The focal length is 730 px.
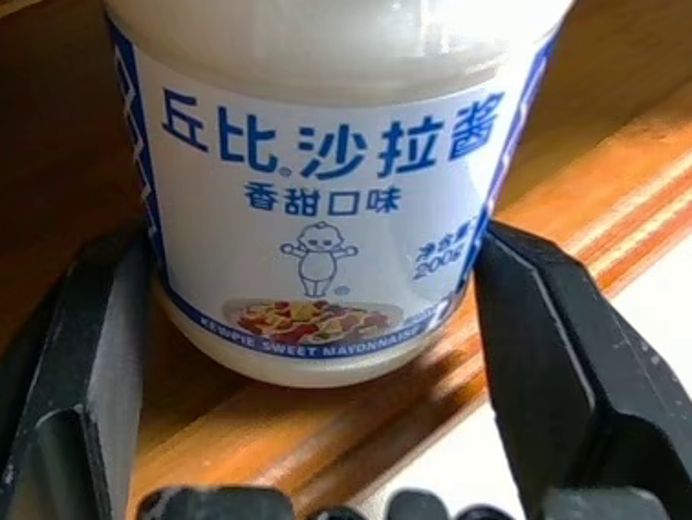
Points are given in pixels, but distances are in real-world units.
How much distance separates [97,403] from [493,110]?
52 millimetres

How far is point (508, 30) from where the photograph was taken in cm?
6.8

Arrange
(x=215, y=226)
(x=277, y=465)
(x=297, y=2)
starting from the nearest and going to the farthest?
1. (x=297, y=2)
2. (x=215, y=226)
3. (x=277, y=465)

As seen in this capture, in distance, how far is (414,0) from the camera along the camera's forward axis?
0.062 m

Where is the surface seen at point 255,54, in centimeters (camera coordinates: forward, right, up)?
(6.4, -0.8, 1.9)

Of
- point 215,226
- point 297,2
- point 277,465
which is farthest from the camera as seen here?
point 277,465

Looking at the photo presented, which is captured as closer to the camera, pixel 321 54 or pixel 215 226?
pixel 321 54

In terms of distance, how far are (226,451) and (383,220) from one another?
0.053 m

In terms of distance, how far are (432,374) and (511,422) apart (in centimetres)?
2.2

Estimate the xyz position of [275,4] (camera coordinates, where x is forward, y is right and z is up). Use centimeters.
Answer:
(6.1, -0.6, 2.2)

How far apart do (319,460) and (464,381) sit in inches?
1.10

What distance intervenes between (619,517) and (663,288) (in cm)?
7.8

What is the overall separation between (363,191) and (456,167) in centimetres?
1.1

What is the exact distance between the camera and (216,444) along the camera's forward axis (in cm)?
11.6

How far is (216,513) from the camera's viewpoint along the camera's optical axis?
0.207 feet

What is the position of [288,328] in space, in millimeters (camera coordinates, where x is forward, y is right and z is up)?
(100, -8, -9)

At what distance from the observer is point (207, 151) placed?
7.5 centimetres

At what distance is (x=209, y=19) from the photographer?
0.207 feet

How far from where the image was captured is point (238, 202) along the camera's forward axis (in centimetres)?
8.0

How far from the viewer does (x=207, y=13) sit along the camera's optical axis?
63mm

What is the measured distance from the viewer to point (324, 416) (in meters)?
0.119

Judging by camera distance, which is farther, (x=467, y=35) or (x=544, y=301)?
(x=544, y=301)

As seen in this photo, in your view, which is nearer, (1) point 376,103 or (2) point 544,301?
(1) point 376,103
